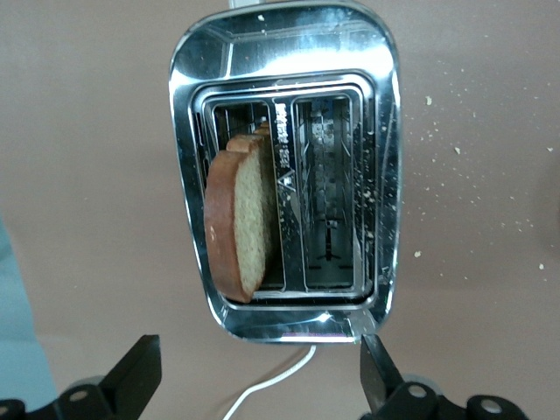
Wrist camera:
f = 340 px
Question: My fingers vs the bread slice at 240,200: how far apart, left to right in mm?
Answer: left by 15

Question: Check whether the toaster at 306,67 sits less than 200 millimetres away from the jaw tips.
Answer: Yes.

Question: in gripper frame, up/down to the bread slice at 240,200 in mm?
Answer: up by 67

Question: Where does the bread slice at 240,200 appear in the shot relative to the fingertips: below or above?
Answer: Above.

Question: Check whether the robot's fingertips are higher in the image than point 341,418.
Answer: Yes.

